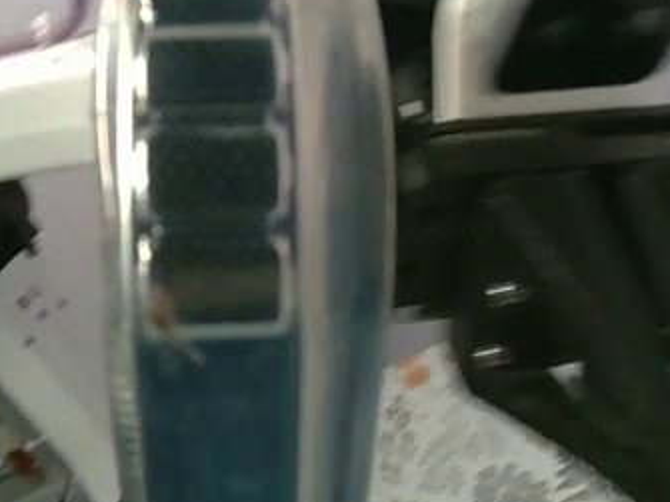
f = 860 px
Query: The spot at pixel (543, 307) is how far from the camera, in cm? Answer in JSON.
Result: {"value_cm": 21.0}
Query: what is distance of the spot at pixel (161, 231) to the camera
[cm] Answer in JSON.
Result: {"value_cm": 5.0}
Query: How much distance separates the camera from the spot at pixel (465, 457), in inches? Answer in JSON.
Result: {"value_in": 27.4}
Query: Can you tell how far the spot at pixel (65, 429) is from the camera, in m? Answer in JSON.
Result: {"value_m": 0.513}
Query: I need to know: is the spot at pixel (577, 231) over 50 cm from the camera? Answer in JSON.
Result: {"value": false}
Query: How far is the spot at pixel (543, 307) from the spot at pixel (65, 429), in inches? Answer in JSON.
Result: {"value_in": 15.1}
